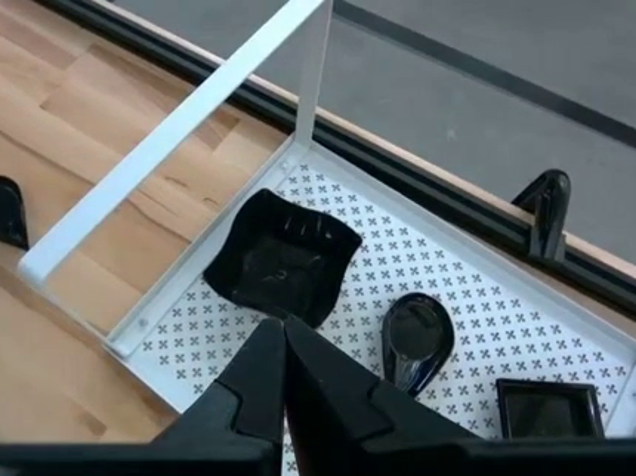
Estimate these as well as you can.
1. the wavy square plate at column 278, row 263 how wide
In millimetres, please.
88 mm
2. Say how far the white tray at column 471, row 302 is from the teardrop plate at column 419, row 333. In millimetres, please.
53 mm
